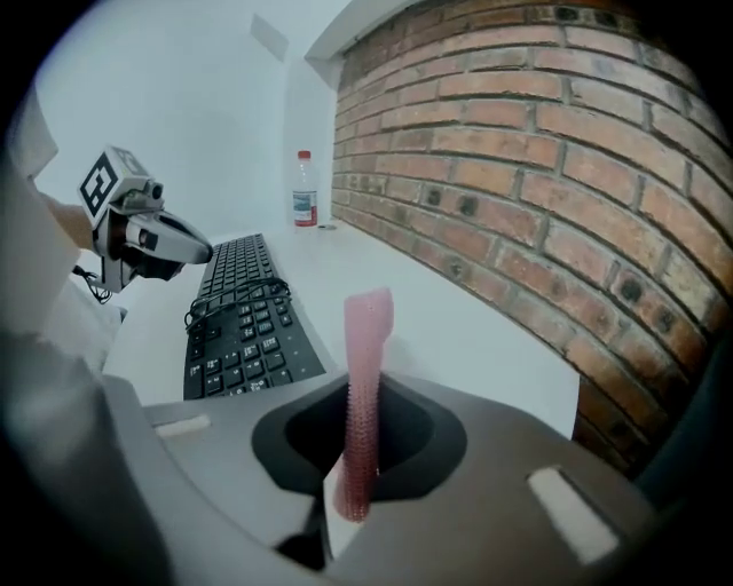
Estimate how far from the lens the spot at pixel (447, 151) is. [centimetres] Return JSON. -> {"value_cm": 27}
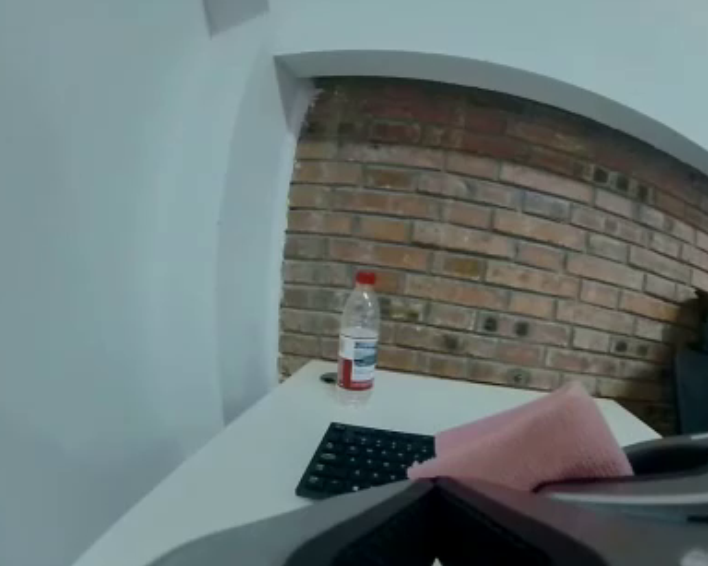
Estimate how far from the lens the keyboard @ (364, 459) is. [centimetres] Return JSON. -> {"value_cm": 27}
